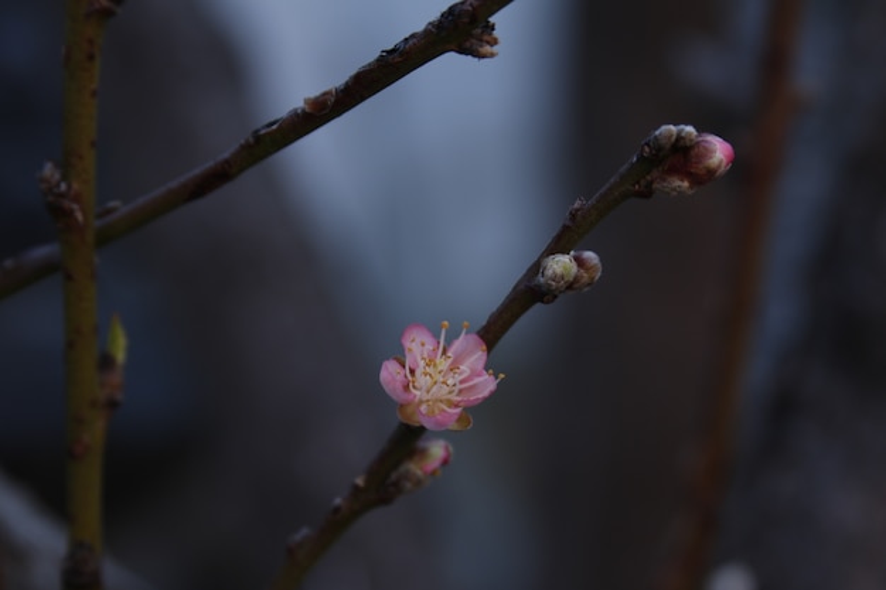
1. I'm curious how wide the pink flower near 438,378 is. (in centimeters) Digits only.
2.1
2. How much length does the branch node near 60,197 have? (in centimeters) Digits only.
1.2
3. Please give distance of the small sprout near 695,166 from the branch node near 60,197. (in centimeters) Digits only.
10.5
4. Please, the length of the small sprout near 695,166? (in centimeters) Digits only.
1.4
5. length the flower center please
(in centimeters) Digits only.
1.6
